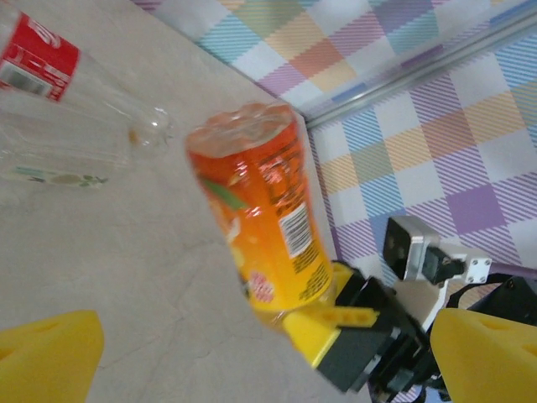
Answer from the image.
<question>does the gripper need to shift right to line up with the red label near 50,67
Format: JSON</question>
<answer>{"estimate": false}</answer>
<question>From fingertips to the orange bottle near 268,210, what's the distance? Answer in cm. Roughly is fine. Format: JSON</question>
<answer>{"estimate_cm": 8}</answer>
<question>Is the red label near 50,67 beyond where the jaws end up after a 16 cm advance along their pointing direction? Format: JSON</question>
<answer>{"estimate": true}</answer>
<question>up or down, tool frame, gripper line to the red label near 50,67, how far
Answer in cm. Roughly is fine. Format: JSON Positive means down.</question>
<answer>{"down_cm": -6}</answer>
